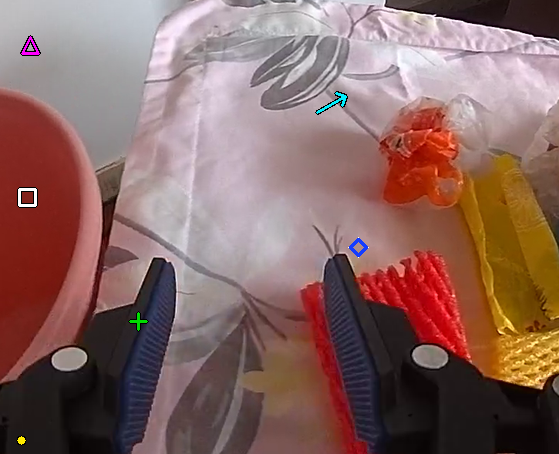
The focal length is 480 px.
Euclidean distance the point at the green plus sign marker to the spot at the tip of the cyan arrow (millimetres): 235
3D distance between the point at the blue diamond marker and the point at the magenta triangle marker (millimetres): 559
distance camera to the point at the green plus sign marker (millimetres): 95
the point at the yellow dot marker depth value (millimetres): 60
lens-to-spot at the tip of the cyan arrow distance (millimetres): 294
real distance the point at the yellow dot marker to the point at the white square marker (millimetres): 268
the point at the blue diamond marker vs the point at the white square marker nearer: point at the blue diamond marker
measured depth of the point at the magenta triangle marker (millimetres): 553
